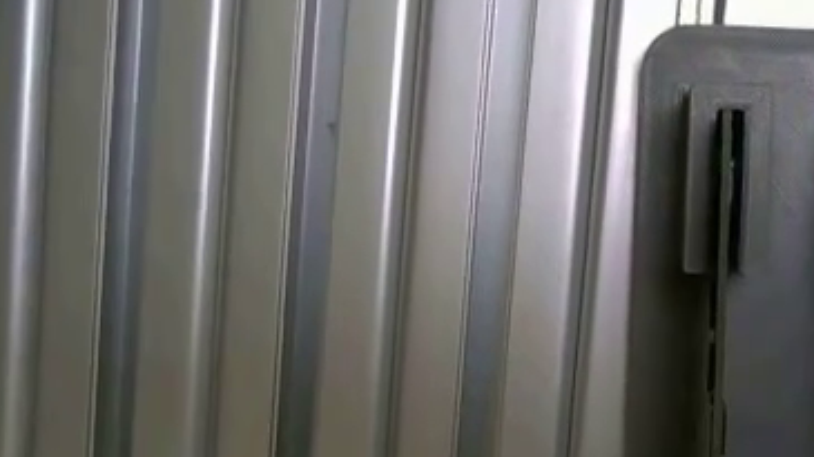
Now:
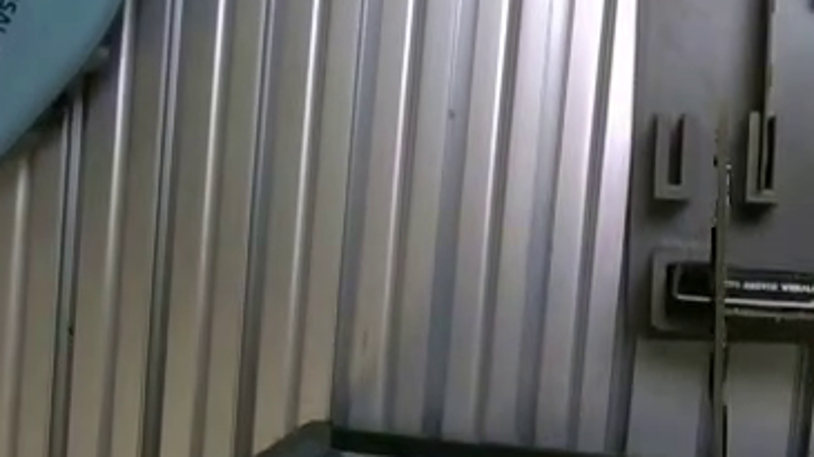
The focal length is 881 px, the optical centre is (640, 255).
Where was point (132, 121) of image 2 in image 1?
out of view
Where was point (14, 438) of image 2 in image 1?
out of view
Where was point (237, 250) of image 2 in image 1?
out of view
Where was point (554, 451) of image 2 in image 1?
out of view
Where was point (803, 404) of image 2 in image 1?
out of view
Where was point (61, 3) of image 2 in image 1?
out of view
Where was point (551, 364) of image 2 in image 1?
out of view
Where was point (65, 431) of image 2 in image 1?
out of view
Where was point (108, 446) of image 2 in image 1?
out of view
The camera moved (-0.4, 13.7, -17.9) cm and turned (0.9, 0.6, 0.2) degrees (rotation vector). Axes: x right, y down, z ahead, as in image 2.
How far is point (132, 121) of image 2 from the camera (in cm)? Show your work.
Match in image 1: out of view, so can't triangulate
Estimated depth ≈ 36.6 cm
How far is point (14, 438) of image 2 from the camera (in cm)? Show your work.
Match in image 1: out of view, so can't triangulate
Estimated depth ≈ 36.8 cm
